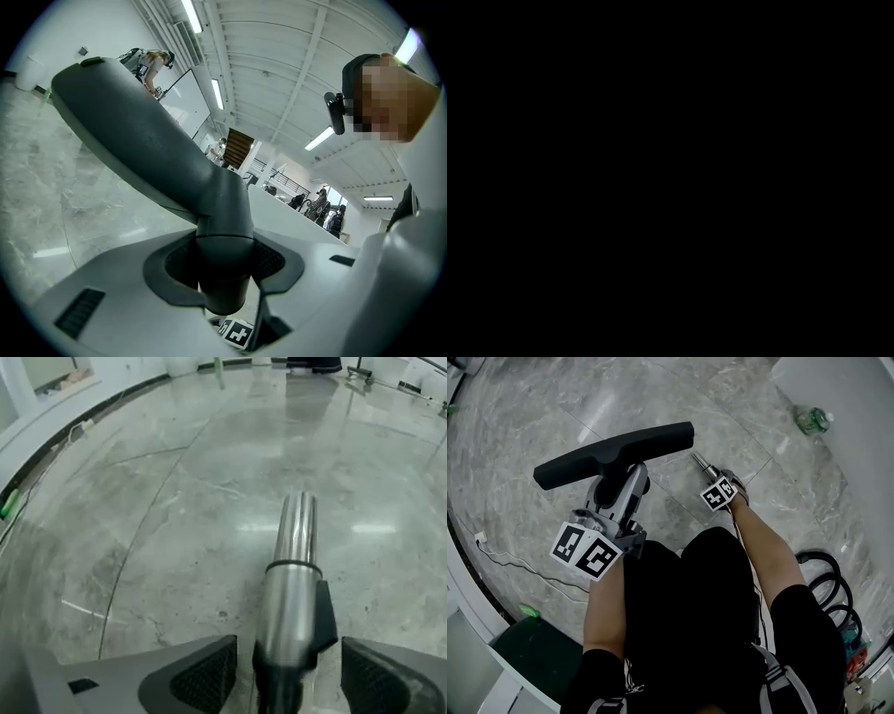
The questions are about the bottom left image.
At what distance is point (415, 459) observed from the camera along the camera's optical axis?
20.1 centimetres

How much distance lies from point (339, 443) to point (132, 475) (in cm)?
43.5

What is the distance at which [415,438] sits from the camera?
239 mm

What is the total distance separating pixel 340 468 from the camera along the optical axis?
0.763 ft

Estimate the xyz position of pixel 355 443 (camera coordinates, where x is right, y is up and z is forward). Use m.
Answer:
(0.247, 0.200, 0.260)

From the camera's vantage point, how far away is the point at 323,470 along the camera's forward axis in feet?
0.783

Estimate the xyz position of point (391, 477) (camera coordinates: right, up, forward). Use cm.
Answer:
(27.0, 11.1, 19.4)

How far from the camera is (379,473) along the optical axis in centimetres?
20.5

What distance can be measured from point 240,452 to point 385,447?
1.005 feet

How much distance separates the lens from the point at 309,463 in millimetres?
255

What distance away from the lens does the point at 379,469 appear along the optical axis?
0.688 feet

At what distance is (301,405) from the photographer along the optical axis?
1.331ft

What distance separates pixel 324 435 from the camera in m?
0.293

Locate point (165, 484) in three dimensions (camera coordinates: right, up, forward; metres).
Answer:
(-0.105, 0.091, 0.321)
